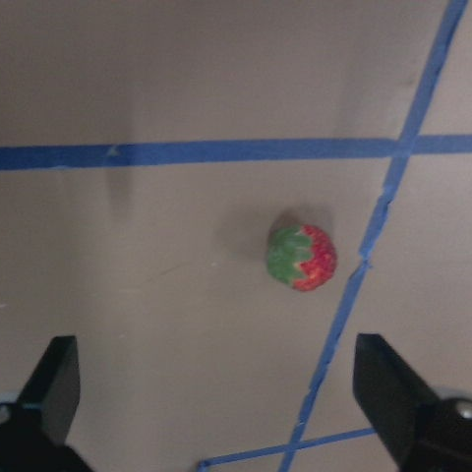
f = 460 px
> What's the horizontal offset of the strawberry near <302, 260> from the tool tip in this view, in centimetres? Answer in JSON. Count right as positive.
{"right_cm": 4.2}
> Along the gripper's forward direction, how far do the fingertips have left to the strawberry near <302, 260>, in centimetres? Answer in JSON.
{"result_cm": 5.3}
